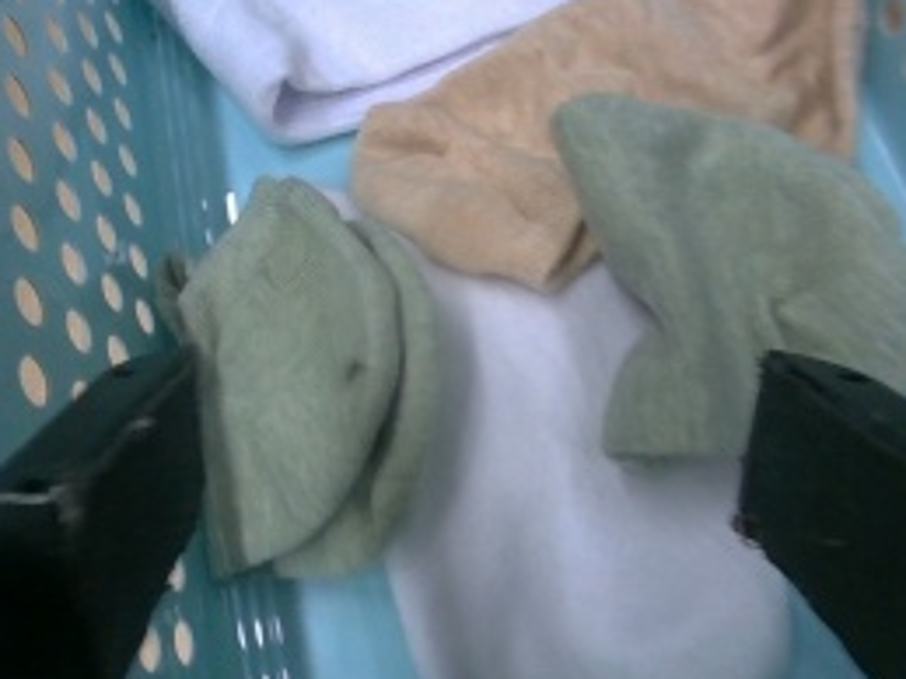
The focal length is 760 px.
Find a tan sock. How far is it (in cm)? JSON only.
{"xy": [739, 47], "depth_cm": 19.5}
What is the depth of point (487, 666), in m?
0.15
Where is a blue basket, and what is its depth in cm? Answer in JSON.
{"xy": [106, 152], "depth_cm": 18.4}
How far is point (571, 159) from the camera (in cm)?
15.8
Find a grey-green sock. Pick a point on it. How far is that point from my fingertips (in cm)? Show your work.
Where the fingertips would meet: at (457, 404), depth ≈ 11.2 cm
Grey-green sock: at (739, 225), depth ≈ 16.0 cm
Forward = object depth − fingertip depth = 16.0 − 11.2 = 4.8 cm
Right of the fingertips ≈ 6.4 cm
Down from the fingertips ≈ -3.5 cm
Straight-line distance = √(forward² + right² + down²) = √(4.8² + 6.4² + (-3.5)²) = 8.7 cm
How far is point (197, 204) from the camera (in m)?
0.21
